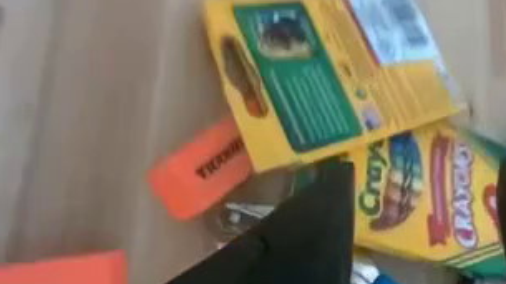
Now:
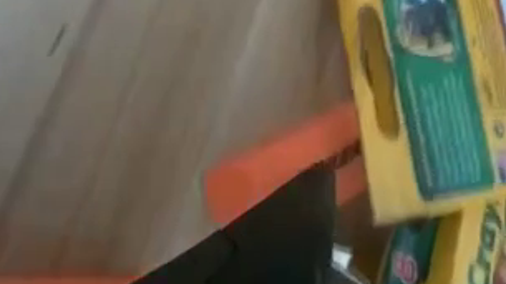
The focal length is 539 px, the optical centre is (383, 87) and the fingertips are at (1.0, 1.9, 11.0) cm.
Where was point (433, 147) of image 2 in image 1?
[301, 117]
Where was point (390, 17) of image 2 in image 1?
[250, 39]
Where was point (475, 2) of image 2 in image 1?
[325, 9]
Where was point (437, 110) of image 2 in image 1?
[301, 91]
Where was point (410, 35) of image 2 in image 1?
[269, 47]
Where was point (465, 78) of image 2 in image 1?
[323, 65]
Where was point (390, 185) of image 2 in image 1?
[265, 147]
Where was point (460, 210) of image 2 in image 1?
[335, 155]
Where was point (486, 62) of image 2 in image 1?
[342, 48]
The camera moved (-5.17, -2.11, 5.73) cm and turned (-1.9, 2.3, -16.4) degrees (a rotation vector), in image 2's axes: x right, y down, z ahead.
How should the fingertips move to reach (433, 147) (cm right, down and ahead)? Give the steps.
In image 1: (301, 117)
Lens distortion: small
Corrected for the turn = (301, 117) rotated by (1.9, -2.3, 16.4) degrees = (276, 72)
Shift in x = 276 - 433 = -157 px
Pixels from centre = 276 - 383 = -107 px
Depth = (focal length · move right - pixels from centre · move ahead) / shift = (539 · (-5.17) - (-107) · 5.73) / (-157) = (-2786.63 - (-613.11)) / (-157) = -2173.52 / (-157) = 13.8 cm
Right of the camera = (x - centre x) · depth / focal length = (433 - 383) · 13.8 / 539 = 1.3 cm
Down from the camera = (y - centre y) · depth / focal length = (147 - 87) · 13.8 / 539 = 1.5 cm
From the fingertips = (right, down, depth) - fingertips = (1.3, 1.5, 13.8) - (1.0, 1.9, 11.0) = (0.3, -0.4, 2.8) cm
Between the fingers? no
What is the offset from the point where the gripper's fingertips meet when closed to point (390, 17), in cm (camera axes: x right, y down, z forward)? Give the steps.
In image 1: (250, 39)
Lens distortion: small
Corrected for the turn = (250, 39) rotated by (1.9, -2.3, 16.4) degrees = (248, -19)
Shift in x = 248 - 390 = -142 px
Pixels from centre = 248 - 383 = -135 px
Depth = (focal length · move right - pixels from centre · move ahead) / shift = (539 · (-5.17) - (-135) · 5.73) / (-142) = (-2786.63 - (-773.55)) / (-142) = -2013.08 / (-142) = 14.2 cm
Right of the camera = (x - centre x) · depth / focal length = (390 - 383) · 14.2 / 539 = 0.2 cm
Down from the camera = (y - centre y) · depth / focal length = (17 - 87) · 14.2 / 539 = -1.8 cm
From the fingertips = (right, down, depth) - fingertips = (0.2, -1.8, 14.2) - (1.0, 1.9, 11.0) = (-0.8, -3.7, 3.2) cm
Between the fingers? no
